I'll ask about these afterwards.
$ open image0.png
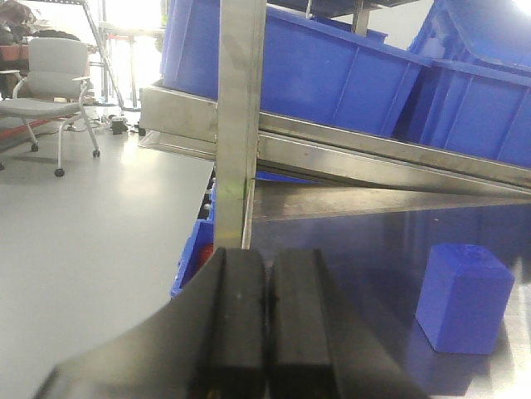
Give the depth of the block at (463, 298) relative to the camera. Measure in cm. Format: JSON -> {"result_cm": 30.4}
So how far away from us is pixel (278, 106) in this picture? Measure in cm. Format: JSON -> {"result_cm": 72.6}
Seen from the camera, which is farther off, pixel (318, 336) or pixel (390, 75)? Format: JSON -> {"result": "pixel (390, 75)"}
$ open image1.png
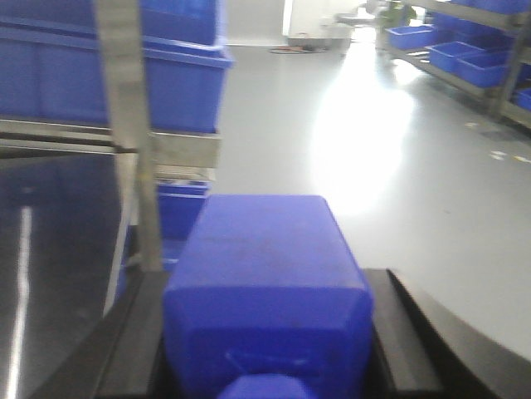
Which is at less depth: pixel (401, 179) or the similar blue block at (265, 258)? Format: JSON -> {"result": "similar blue block at (265, 258)"}
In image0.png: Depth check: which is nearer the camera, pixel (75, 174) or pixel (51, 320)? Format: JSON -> {"result": "pixel (51, 320)"}
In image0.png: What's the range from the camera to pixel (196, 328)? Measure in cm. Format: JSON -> {"result_cm": 7.7}
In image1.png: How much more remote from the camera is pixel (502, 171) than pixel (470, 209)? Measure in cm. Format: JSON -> {"result_cm": 30.6}
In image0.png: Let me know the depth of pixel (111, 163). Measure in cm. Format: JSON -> {"result_cm": 270.3}
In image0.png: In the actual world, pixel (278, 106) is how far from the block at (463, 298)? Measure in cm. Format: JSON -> {"result_cm": 48.8}
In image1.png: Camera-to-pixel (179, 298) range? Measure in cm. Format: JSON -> {"result_cm": 7.7}
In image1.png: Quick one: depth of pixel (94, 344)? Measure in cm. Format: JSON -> {"result_cm": 8.3}
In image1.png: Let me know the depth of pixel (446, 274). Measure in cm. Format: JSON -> {"result_cm": 154.1}
